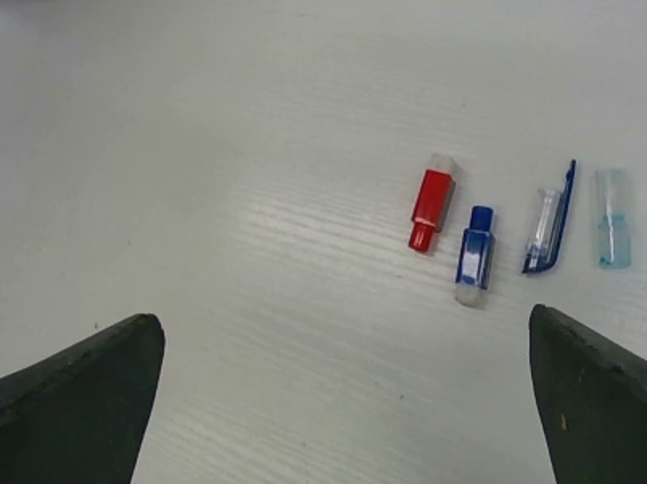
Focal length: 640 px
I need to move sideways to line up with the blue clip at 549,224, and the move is 8cm to the right.
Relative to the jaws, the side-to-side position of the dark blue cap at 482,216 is 5cm to the right.
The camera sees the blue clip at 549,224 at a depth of 26cm.
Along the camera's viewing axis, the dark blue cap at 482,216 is 26cm out.
